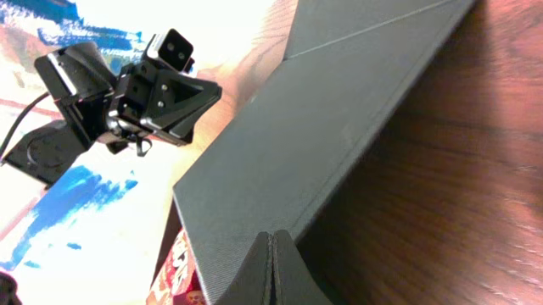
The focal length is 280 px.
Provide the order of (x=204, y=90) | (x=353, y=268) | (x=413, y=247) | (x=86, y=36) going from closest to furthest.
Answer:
(x=413, y=247) < (x=353, y=268) < (x=204, y=90) < (x=86, y=36)

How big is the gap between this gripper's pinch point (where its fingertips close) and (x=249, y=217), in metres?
0.049

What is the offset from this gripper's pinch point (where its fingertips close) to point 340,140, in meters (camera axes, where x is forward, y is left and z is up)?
(0.037, -0.035, 0.040)

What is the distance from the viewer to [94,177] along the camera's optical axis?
114.9cm

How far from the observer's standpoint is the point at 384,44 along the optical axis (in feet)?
0.515

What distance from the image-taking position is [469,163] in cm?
11.2

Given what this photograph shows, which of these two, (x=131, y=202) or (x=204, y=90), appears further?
(x=131, y=202)

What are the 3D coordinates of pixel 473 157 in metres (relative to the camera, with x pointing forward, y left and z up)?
(0.111, -0.083, -0.002)

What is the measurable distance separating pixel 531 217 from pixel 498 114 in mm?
40

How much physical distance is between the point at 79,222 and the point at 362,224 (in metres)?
1.371

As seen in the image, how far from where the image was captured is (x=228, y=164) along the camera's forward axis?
214mm

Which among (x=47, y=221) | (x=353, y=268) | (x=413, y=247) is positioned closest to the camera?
(x=413, y=247)

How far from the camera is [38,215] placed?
112.0cm

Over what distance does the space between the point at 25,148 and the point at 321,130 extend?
0.345 meters

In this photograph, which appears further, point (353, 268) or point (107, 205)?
point (107, 205)

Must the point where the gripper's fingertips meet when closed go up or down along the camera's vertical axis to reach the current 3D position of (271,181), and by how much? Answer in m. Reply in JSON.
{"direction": "up", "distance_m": 0.018}

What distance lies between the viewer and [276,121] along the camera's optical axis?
7.98 inches

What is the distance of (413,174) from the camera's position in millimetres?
134

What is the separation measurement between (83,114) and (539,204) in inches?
16.47

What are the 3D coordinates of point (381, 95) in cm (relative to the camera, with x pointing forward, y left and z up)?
(13.1, -5.4, 2.7)

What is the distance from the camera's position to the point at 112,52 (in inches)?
40.95

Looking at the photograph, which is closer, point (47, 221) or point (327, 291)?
point (327, 291)

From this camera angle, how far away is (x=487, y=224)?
0.102m

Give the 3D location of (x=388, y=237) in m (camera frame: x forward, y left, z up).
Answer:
(0.139, -0.060, -0.044)

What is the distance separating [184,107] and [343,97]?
0.184 m

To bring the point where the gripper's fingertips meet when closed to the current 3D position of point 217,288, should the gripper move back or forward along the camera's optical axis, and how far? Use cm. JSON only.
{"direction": "forward", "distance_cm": 2.5}

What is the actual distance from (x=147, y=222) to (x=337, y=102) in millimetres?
1320
